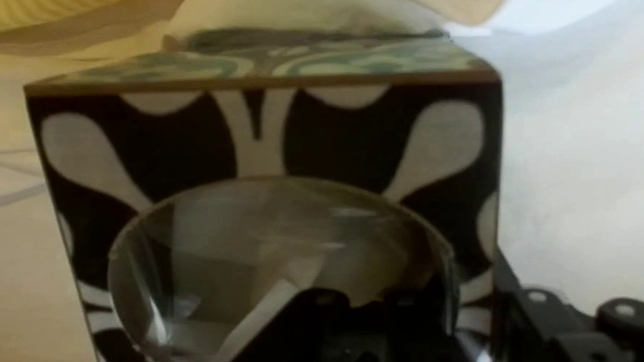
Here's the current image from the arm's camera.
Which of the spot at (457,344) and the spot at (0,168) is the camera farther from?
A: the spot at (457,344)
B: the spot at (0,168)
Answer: B: the spot at (0,168)
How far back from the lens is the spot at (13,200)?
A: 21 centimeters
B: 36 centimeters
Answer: B: 36 centimeters
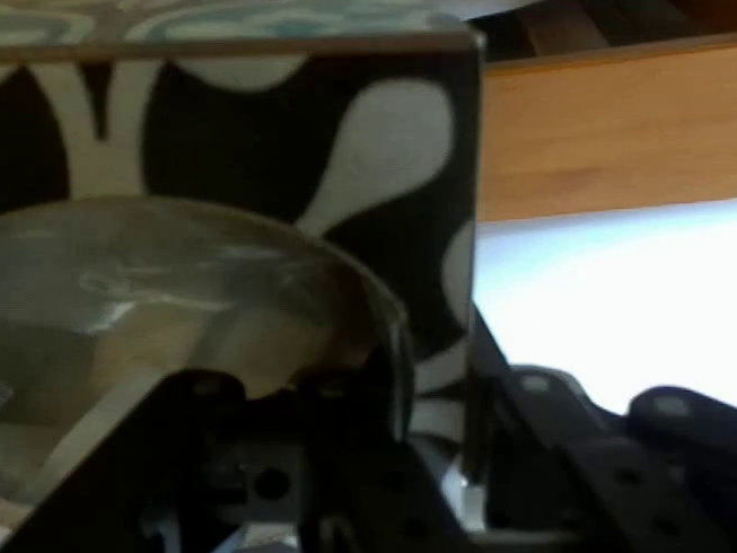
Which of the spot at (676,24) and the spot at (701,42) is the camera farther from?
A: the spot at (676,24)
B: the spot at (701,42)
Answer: A: the spot at (676,24)
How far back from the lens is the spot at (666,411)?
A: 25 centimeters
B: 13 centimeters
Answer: B: 13 centimeters
